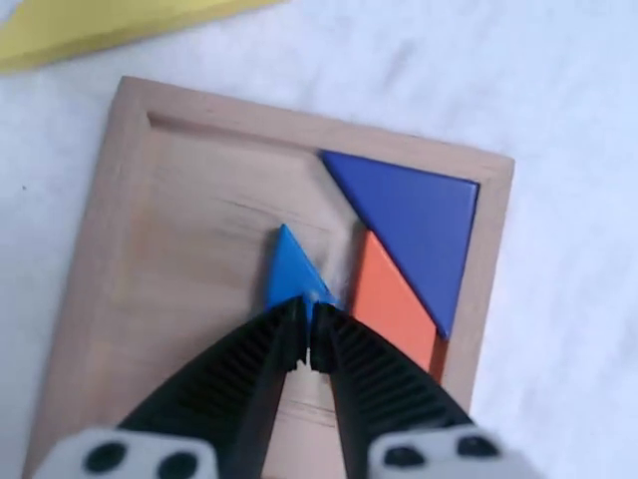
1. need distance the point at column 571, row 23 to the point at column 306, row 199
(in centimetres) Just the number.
10
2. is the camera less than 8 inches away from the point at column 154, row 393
Yes
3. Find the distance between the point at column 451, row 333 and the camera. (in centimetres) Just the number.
13
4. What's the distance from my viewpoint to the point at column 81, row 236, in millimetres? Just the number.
132
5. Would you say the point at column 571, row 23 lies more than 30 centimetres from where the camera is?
No
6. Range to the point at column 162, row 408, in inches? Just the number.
3
